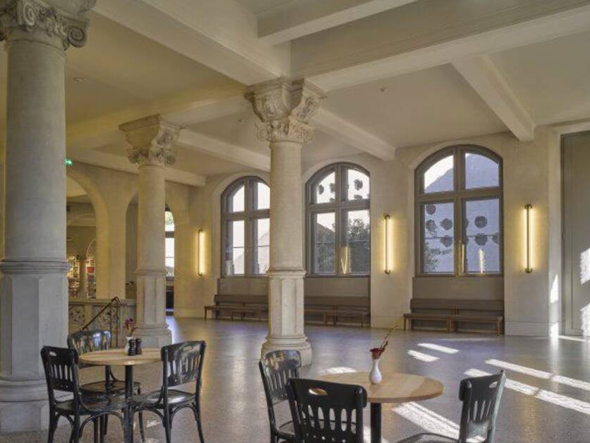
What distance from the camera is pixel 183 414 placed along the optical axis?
17.5 ft

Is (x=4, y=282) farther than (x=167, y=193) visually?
No

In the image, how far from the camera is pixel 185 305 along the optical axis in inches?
714

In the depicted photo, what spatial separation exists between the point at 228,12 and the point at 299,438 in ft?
17.7

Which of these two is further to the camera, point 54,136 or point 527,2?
point 527,2

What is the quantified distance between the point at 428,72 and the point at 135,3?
478 centimetres

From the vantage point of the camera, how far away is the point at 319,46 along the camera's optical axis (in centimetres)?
783

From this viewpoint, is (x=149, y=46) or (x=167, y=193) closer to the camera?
(x=149, y=46)

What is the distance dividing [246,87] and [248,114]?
257 cm

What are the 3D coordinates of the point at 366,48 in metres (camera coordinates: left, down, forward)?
(-0.92, -2.21, 7.34)

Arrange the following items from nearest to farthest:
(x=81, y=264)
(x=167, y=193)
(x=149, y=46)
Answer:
1. (x=149, y=46)
2. (x=167, y=193)
3. (x=81, y=264)

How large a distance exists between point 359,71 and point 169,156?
4141mm

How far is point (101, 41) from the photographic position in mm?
7332

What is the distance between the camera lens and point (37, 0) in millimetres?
4896

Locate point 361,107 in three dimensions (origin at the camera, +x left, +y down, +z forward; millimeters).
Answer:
(-1241, -2127, 10680)

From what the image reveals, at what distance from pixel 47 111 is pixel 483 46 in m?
4.89

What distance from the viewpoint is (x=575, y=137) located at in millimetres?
12213

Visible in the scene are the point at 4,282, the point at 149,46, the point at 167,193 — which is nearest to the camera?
the point at 4,282

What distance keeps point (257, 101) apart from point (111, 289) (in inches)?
360

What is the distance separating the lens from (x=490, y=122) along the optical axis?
38.6ft

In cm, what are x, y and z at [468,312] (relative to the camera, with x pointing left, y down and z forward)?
(-396, 208, 1310)

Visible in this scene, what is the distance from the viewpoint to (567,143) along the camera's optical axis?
1232cm

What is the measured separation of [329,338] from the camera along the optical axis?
11785mm
